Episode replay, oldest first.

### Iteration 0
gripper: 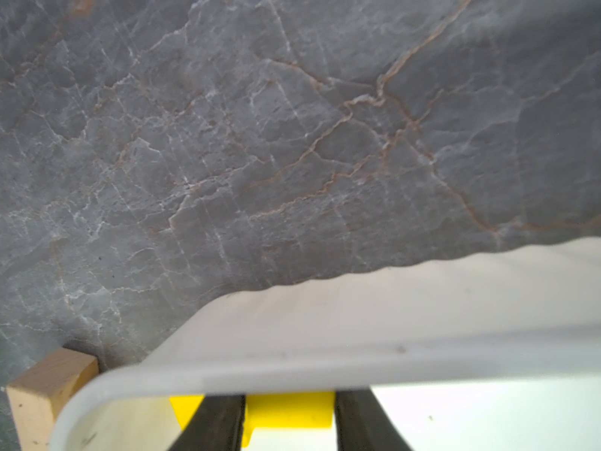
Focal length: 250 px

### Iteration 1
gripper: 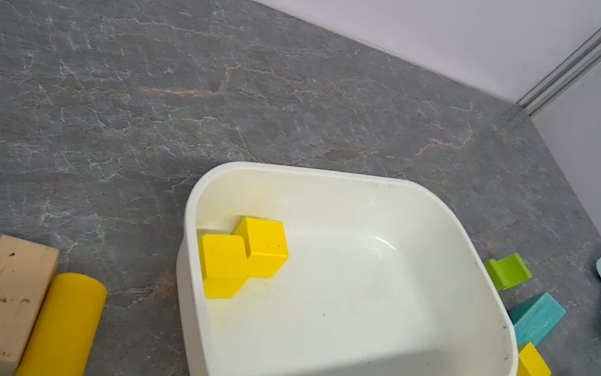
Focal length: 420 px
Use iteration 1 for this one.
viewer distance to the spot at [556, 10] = 0.73m.
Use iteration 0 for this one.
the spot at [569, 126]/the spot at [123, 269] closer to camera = The spot at [569, 126].
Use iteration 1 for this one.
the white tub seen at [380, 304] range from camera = 0.35m.
